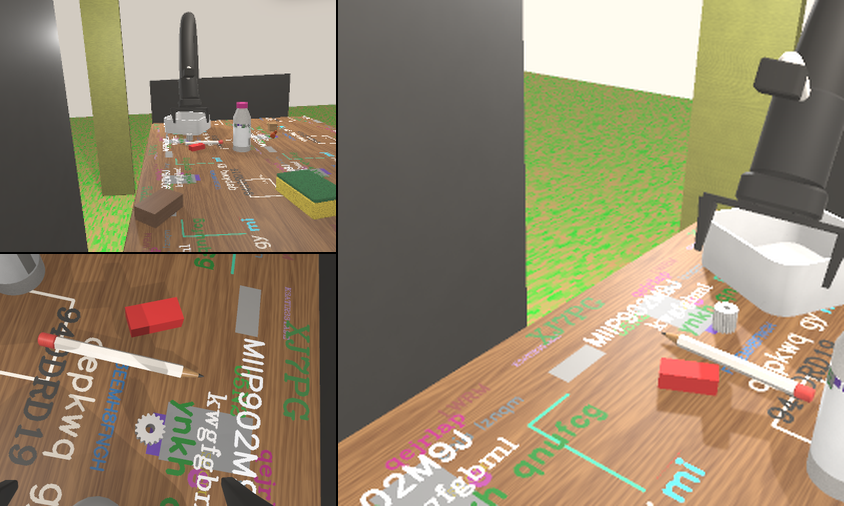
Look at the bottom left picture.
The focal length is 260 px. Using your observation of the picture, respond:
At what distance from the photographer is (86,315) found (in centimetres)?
21.7

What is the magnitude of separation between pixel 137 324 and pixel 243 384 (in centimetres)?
10.0

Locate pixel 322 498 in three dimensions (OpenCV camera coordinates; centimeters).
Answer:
(39.1, 30.0, 67.2)

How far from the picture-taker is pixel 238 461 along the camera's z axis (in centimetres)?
19.8

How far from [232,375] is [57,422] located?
0.142 metres

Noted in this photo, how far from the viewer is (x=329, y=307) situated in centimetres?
79.6

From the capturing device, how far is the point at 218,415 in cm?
20.6

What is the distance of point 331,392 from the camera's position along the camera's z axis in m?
0.715

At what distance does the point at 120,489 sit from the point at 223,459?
0.079 metres

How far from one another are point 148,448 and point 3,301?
0.169 meters

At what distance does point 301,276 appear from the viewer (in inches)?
10.12

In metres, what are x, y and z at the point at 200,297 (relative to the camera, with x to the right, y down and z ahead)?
(0.030, -0.075, 0.236)

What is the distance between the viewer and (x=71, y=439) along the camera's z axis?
0.188m

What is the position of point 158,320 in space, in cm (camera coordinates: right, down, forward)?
(-0.8, -4.7, 20.8)

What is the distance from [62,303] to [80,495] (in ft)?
0.499

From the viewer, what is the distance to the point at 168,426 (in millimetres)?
199

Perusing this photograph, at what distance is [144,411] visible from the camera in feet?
0.656

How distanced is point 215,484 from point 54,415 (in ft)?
0.424
